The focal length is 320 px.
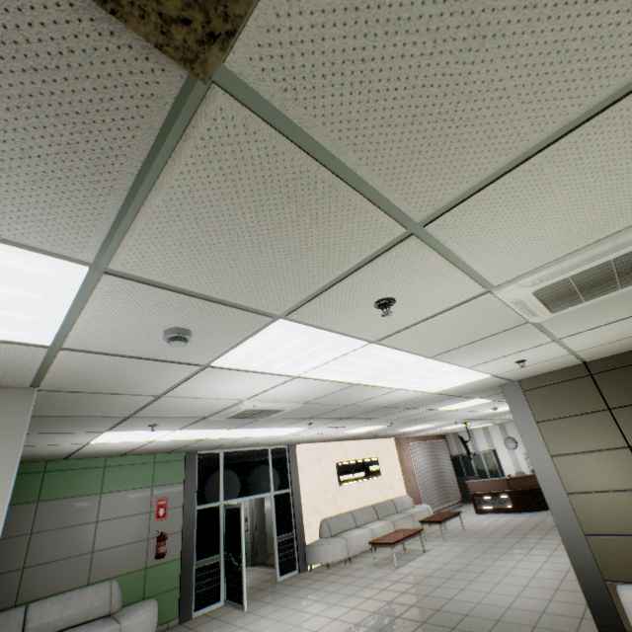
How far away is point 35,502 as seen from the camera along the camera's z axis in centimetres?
582

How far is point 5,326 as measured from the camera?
1.69m

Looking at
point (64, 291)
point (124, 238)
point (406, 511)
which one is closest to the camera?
point (124, 238)

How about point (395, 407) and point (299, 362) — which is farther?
point (395, 407)

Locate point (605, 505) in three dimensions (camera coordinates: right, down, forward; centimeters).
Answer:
(392, 256, 427)

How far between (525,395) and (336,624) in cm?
508

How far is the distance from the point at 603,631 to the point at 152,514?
7.84 meters

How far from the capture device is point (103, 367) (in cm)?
238

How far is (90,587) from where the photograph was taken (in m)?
5.75

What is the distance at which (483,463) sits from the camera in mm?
15422

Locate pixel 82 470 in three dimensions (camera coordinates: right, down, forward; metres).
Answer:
(-4.77, 3.15, 6.45)

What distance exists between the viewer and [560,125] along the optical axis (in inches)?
41.8

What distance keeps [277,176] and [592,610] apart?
6.48 m

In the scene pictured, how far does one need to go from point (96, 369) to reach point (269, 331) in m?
1.38

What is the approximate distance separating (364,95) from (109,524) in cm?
851

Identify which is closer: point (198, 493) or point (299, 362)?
point (299, 362)

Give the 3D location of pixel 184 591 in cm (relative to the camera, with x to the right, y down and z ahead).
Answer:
(-282, 589, 677)

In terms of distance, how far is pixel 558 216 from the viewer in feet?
4.92

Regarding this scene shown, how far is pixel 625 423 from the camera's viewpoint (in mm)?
4305

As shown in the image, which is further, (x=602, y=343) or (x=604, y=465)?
(x=604, y=465)

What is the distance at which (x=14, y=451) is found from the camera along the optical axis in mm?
2357

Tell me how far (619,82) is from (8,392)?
3873 millimetres

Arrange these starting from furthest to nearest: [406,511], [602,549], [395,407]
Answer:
[406,511], [395,407], [602,549]
